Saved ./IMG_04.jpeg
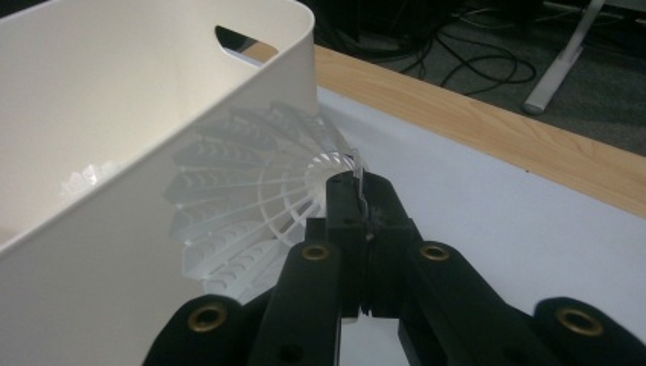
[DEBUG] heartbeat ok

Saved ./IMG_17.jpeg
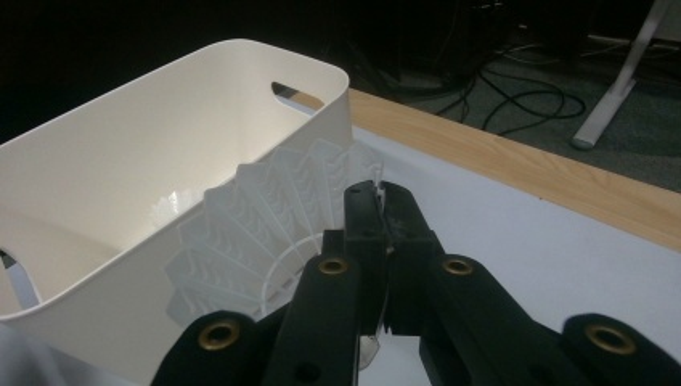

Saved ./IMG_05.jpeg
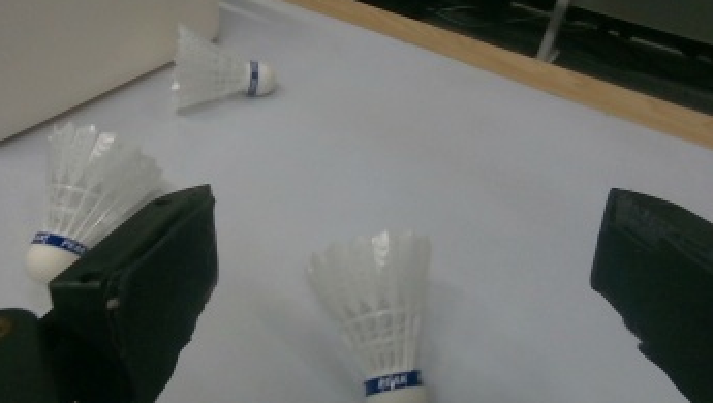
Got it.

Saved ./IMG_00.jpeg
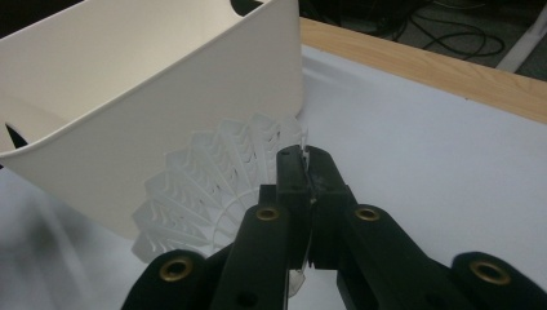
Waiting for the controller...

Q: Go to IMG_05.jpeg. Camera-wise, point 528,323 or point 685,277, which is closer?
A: point 685,277
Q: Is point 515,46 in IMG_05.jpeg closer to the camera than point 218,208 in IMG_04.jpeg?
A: no
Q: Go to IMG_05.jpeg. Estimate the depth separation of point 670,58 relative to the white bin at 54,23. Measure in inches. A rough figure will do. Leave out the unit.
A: 59
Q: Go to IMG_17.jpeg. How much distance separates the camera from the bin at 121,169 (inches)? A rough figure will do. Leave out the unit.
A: 13
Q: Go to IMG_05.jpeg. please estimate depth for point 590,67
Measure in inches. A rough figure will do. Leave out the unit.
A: 67
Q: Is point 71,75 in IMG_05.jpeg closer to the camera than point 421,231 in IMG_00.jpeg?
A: no
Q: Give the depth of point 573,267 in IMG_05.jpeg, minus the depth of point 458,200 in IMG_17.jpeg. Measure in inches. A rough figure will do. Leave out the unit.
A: -3
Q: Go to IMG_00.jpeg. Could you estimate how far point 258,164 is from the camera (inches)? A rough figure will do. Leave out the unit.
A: 7
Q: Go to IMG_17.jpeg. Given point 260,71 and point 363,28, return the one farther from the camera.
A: point 363,28
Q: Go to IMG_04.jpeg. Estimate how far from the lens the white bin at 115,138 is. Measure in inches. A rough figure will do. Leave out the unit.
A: 12
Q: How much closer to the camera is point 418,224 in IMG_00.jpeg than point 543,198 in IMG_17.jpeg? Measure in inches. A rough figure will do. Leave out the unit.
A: 5
